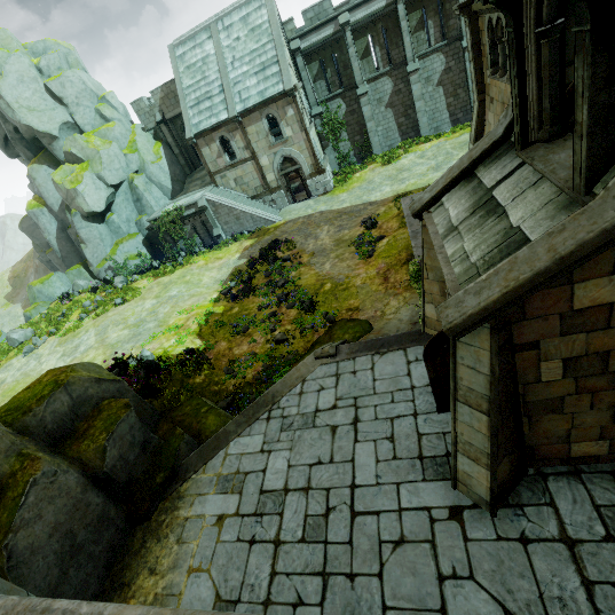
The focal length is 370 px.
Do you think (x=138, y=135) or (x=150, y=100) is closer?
(x=138, y=135)

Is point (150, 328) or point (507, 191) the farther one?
point (150, 328)

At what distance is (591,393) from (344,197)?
2297 centimetres

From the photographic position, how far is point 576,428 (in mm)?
6319

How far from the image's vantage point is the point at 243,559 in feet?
24.5

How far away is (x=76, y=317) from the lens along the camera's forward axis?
24.3 metres

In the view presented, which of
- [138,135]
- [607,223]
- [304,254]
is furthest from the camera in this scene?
[138,135]

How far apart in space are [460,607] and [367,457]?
10.2 feet

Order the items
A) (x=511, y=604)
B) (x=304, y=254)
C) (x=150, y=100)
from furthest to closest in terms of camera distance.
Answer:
(x=150, y=100) > (x=304, y=254) > (x=511, y=604)

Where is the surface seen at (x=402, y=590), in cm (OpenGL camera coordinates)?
(160, -481, -618)

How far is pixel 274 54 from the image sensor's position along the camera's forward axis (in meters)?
25.5

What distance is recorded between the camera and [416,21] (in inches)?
1044

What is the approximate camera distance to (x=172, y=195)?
104ft

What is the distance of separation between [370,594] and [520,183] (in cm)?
737

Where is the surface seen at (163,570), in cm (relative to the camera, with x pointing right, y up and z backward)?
(-326, -594, -785)

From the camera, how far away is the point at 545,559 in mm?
5927

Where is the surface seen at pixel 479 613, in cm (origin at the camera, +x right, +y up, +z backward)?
(262, -470, -565)

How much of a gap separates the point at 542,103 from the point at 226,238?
2524 cm

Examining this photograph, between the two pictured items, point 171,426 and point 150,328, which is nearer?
point 171,426

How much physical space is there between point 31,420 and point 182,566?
5251 mm

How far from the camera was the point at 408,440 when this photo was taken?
841cm

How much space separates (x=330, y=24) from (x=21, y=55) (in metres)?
23.5

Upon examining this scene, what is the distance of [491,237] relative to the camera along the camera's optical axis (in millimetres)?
5988
